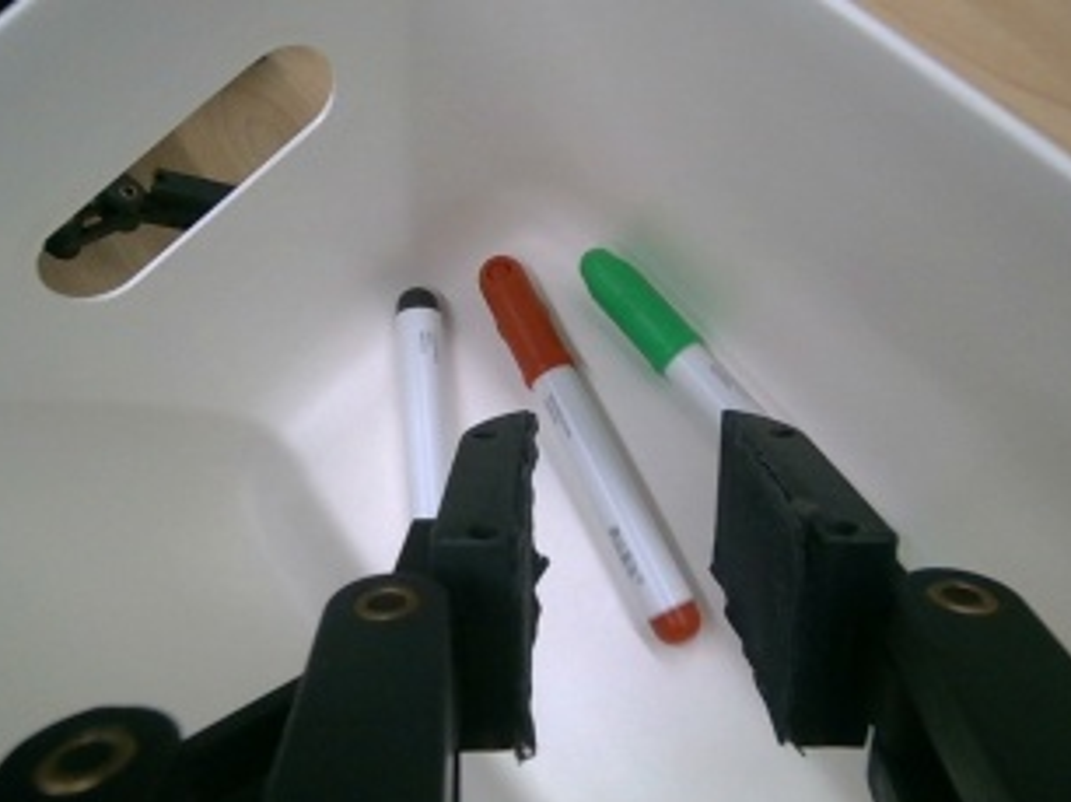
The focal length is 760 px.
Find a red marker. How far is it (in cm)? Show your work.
Location: (572, 411)
Edges: (495, 257), (684, 640)
Span in pixels = √((684 − 495)² + (640 − 257)²) = 427 px
Real span ≈ 13.5 cm
Depth = focal length × real span ÷ span in pixels = 760 × 13.5 ÷ 427 = 24.0 cm
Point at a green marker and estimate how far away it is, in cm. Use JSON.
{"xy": [670, 341], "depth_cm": 22.9}
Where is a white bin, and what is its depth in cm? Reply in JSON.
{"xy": [113, 464], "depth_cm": 20.3}
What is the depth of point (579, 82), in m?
0.198
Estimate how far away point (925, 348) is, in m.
0.156
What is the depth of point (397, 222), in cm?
23.4
